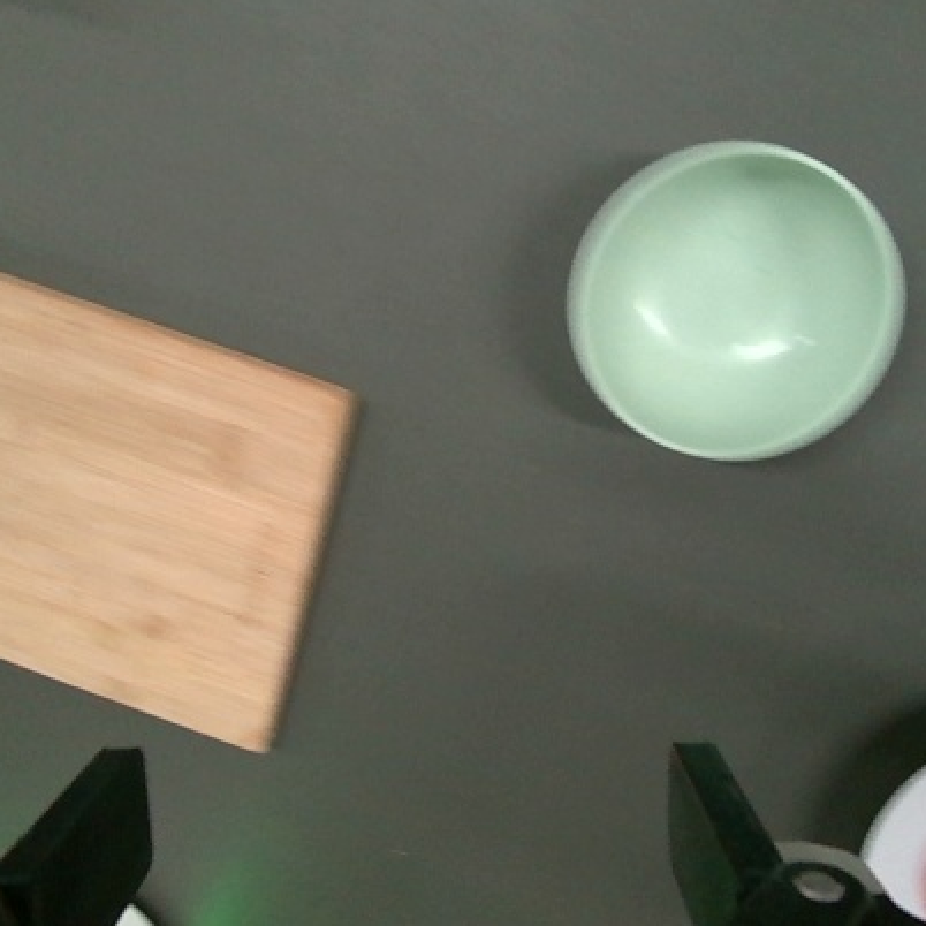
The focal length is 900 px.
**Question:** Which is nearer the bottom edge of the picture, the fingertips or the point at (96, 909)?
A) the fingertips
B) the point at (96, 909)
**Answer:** B) the point at (96, 909)

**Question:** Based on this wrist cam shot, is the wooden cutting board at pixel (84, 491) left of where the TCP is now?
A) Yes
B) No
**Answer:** A) Yes

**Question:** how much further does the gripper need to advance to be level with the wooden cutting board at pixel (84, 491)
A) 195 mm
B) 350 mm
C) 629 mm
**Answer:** B) 350 mm

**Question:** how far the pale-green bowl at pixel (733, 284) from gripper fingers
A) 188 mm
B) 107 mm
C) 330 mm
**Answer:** C) 330 mm

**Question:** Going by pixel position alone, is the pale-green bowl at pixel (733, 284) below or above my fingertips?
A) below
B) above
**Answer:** B) above

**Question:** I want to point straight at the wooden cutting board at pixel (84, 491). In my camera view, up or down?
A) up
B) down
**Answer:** A) up

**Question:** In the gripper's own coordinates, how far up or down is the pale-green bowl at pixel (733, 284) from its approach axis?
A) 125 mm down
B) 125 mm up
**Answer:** B) 125 mm up

